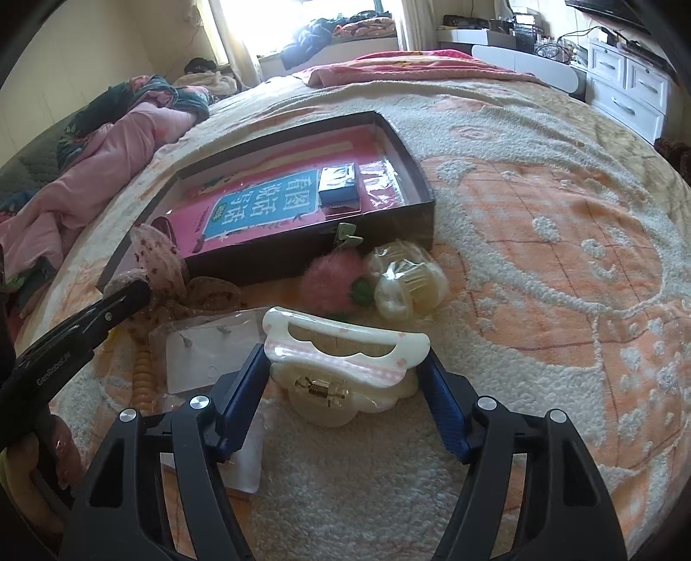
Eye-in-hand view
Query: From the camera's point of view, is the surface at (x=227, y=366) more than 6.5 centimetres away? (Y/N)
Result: Y
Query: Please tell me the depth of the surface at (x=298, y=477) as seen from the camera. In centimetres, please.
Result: 8.9 centimetres
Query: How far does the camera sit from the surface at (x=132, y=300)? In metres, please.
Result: 0.132 metres
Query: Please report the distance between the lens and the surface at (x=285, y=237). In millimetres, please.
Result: 148 millimetres
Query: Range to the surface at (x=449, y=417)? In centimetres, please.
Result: 7.4 centimetres
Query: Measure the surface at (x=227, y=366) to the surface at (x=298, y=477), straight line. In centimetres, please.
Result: 6.8 centimetres
